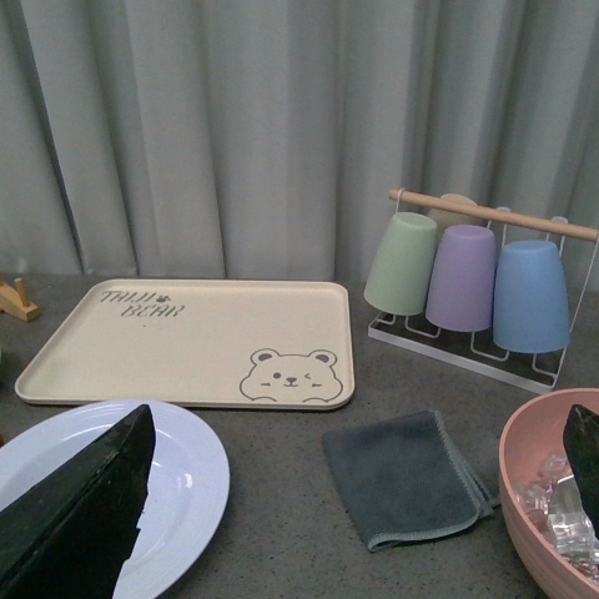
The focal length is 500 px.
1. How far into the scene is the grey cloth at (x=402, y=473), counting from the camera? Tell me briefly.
About 45 cm from the camera.
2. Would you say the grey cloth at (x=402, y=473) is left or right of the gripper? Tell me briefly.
Right!
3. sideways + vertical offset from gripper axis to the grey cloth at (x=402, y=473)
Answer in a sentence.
It's 8 cm to the right and 29 cm down in the gripper's frame.
